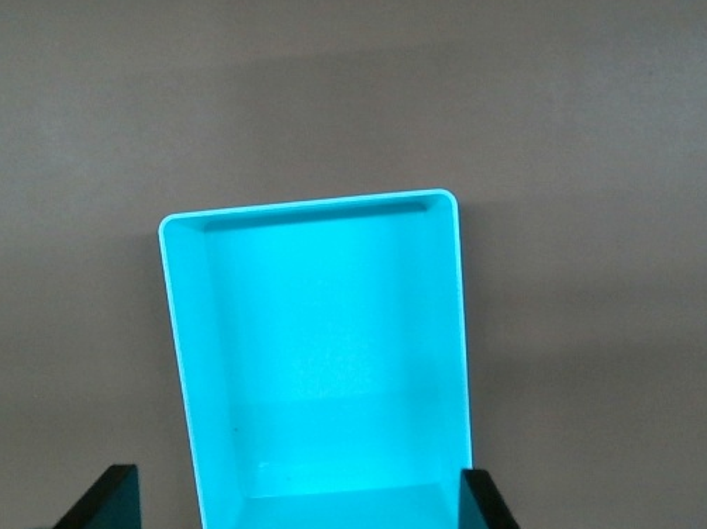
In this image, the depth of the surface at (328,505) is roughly 532 millimetres.
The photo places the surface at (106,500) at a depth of 127 millimetres.
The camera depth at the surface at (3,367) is 529 millimetres.
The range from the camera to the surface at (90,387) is 532 millimetres.
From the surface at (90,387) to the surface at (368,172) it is 347 millimetres.
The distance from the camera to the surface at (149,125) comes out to 505 millimetres.
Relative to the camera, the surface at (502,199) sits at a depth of 516 millimetres.
